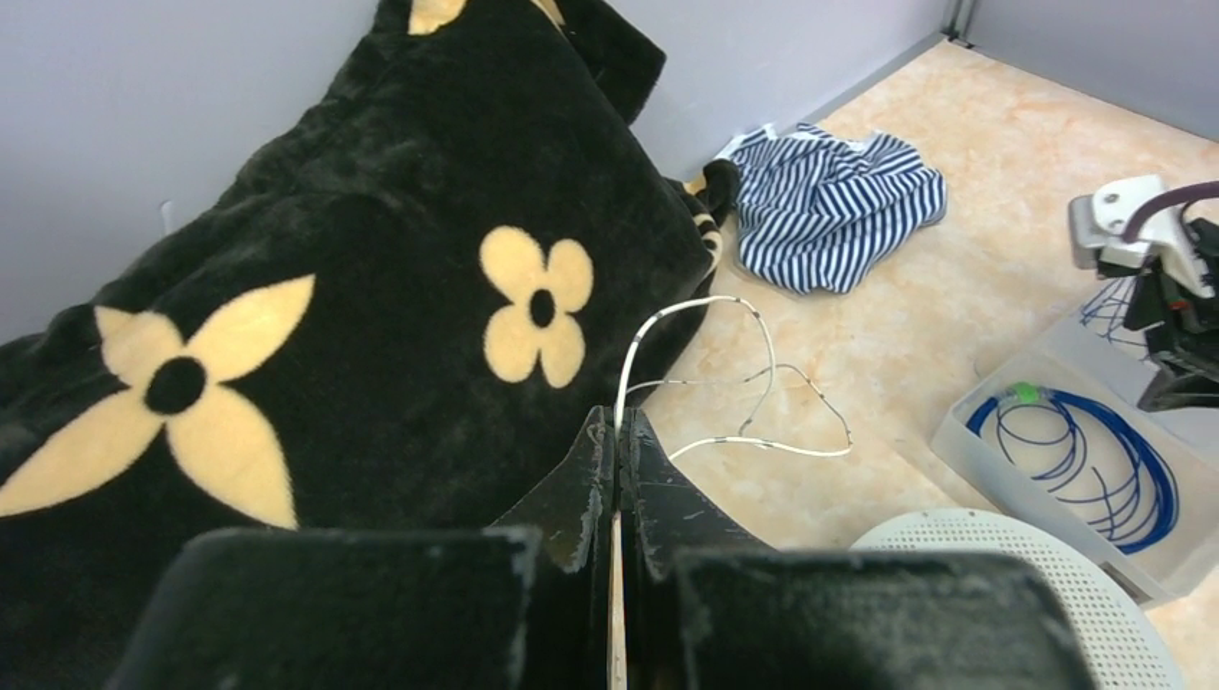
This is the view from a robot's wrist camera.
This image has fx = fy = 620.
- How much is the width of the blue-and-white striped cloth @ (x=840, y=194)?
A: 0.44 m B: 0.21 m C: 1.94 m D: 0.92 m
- B: 0.21 m
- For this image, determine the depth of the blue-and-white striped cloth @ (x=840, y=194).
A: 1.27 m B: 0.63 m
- B: 0.63 m
